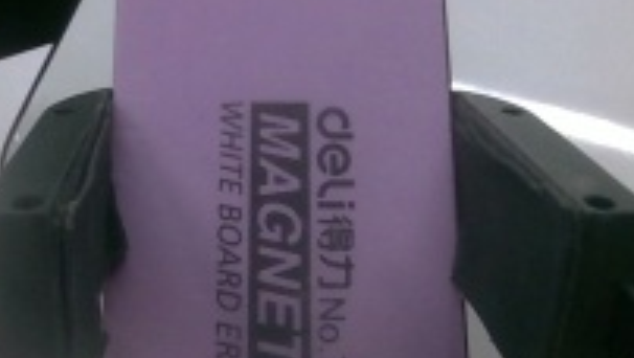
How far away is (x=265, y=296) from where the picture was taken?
87 mm

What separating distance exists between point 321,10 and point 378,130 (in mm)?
17

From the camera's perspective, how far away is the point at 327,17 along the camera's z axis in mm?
90

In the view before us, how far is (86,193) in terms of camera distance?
2.83 inches

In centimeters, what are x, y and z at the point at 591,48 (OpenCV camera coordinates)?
(7.0, -3.4, 18.4)

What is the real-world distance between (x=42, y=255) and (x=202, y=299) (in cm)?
2.6

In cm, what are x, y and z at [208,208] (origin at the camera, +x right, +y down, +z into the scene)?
(-1.4, 0.4, 8.7)

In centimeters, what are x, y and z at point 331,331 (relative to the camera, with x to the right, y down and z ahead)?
(0.1, 1.9, 8.8)

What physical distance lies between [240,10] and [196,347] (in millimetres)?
43

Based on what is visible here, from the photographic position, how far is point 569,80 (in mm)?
184

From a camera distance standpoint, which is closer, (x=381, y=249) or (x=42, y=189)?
(x=42, y=189)

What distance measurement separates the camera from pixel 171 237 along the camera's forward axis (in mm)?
87

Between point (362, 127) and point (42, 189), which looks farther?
point (362, 127)

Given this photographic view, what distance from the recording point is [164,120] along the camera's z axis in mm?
87

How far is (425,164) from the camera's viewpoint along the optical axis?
0.091 meters

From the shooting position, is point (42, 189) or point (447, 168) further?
point (447, 168)

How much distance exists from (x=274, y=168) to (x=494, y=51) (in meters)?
0.125

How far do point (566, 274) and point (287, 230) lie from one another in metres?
0.032

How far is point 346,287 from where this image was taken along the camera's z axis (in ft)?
0.291

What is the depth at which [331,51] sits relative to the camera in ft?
0.293

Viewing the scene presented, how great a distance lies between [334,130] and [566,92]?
0.374 feet
